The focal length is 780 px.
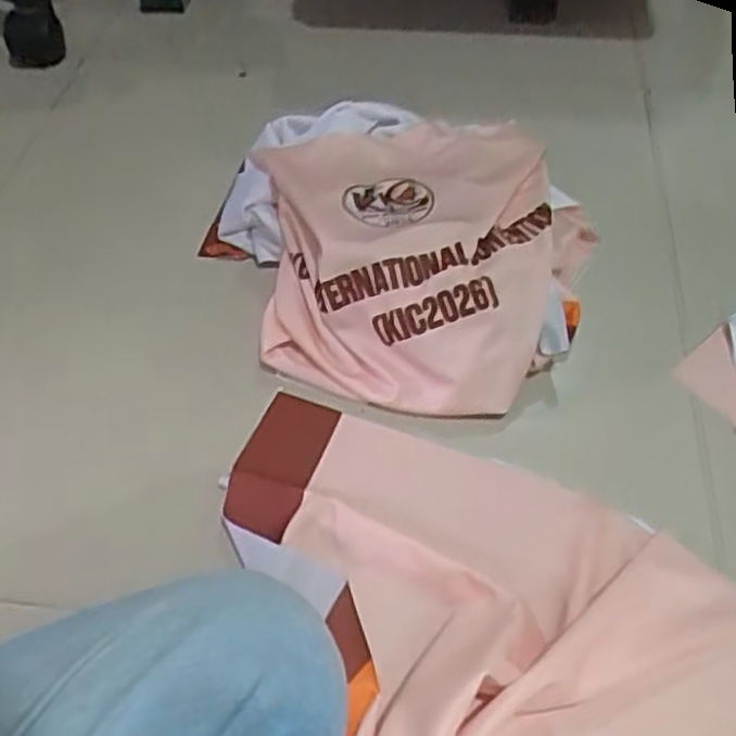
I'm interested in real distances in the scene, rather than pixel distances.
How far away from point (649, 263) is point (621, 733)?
1.323 ft

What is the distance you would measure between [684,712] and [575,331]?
285 mm

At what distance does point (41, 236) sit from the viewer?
976 millimetres

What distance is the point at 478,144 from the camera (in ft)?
2.33

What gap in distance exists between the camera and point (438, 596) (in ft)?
1.53

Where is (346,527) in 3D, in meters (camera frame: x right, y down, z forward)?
(-0.013, 0.100, 0.494)

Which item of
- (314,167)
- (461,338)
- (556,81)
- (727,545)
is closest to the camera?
(727,545)

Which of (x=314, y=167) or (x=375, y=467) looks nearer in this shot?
(x=375, y=467)

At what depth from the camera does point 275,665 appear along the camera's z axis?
33.2cm

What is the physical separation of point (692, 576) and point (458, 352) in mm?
203

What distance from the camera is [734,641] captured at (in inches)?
17.65

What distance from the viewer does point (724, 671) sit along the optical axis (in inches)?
17.23

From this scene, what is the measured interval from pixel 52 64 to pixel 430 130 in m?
0.45

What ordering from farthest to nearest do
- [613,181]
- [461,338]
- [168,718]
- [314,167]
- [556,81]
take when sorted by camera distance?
[556,81] → [613,181] → [314,167] → [461,338] → [168,718]

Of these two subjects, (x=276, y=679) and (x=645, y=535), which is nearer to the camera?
(x=276, y=679)

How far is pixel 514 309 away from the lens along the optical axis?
0.55 metres

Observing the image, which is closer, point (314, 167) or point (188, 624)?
point (188, 624)

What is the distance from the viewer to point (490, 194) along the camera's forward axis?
2.042ft

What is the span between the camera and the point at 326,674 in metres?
0.35

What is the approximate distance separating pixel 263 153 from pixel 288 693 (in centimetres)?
49.8

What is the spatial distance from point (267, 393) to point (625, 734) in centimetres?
32.1

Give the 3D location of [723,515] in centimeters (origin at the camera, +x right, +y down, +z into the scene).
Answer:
(22.8, 9.5, 50.4)

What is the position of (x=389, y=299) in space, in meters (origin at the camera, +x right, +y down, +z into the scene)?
(0.015, -0.048, 0.550)
